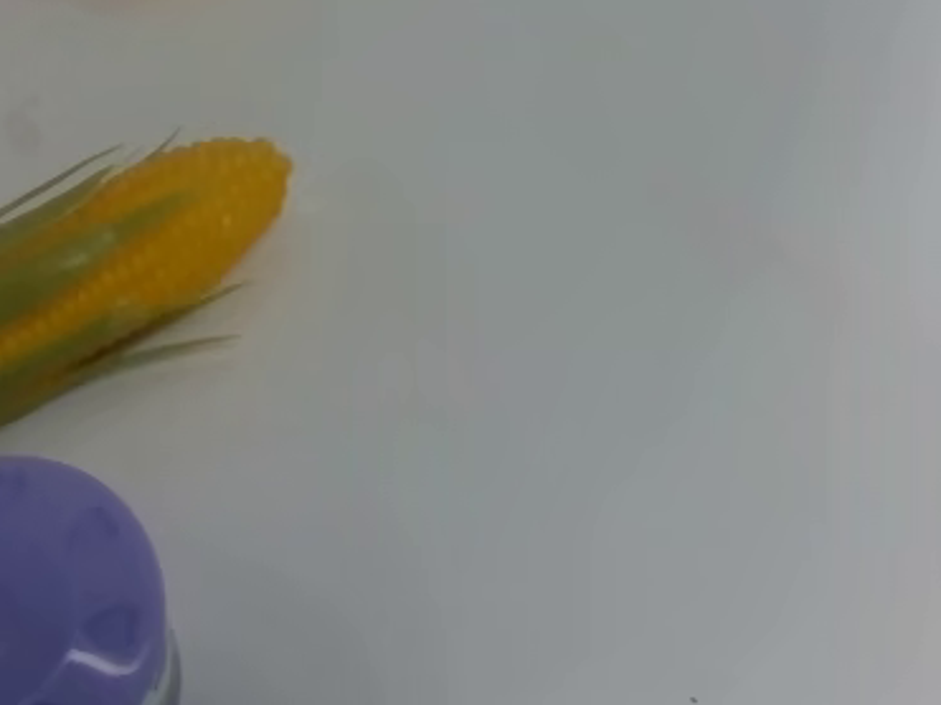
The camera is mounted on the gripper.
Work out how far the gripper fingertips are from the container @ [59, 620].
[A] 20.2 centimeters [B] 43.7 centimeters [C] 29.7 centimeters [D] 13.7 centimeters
[A] 20.2 centimeters
